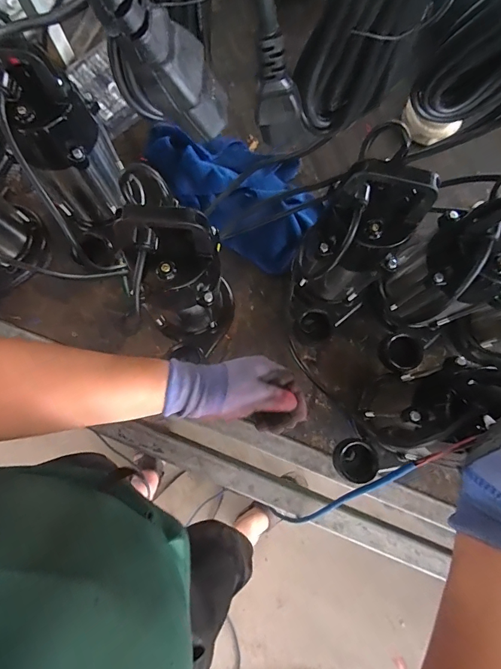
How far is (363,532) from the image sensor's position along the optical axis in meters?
0.570

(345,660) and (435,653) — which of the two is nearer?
(435,653)

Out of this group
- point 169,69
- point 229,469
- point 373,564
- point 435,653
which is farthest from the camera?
point 373,564

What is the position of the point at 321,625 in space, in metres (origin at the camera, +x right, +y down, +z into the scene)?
(0.225, 0.926, 1.264)

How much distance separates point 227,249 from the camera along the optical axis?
624 mm

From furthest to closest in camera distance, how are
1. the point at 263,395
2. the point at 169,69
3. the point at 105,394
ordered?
the point at 263,395 → the point at 105,394 → the point at 169,69

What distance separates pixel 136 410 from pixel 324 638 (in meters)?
1.278

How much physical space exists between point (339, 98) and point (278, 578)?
1402 millimetres

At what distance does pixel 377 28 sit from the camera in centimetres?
21.1

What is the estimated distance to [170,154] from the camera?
61.3 centimetres

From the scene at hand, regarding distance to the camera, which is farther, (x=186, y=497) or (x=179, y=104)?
(x=186, y=497)

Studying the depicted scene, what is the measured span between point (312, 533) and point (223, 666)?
0.494m

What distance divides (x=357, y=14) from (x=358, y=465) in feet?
1.637

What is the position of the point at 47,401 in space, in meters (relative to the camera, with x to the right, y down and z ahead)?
(-0.182, 0.060, 0.345)

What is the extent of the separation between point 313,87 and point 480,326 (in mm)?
441

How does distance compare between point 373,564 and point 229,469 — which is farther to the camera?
point 373,564

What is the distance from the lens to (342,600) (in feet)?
4.104

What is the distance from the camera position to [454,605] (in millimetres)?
274

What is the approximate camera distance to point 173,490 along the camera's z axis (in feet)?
4.383

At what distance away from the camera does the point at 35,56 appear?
1.125ft

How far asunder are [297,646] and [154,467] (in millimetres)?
722

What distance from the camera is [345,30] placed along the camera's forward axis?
215 mm

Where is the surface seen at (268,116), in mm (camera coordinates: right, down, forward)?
(9, -114, 198)
